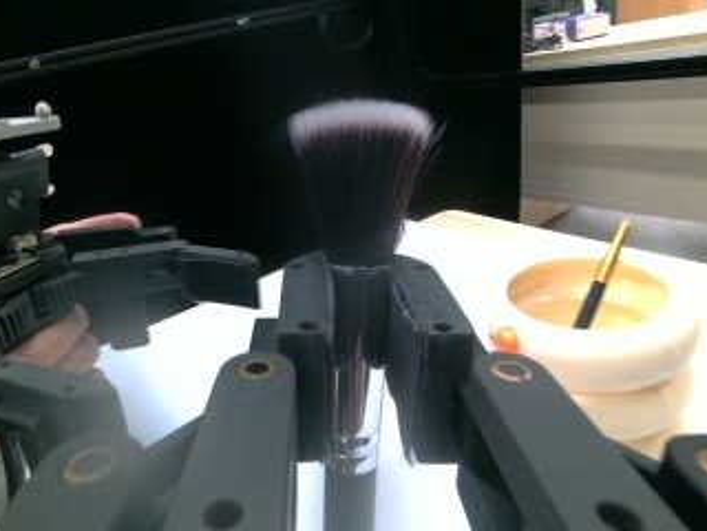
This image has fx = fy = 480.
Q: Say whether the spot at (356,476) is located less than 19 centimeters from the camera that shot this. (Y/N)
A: Y
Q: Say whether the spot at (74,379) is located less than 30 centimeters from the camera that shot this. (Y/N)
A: Y
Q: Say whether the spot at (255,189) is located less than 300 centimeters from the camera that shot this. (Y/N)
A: Y
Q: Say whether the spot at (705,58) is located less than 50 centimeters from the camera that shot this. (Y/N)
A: N
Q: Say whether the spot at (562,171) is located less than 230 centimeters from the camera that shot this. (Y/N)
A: Y
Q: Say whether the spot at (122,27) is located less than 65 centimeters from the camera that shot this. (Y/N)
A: N
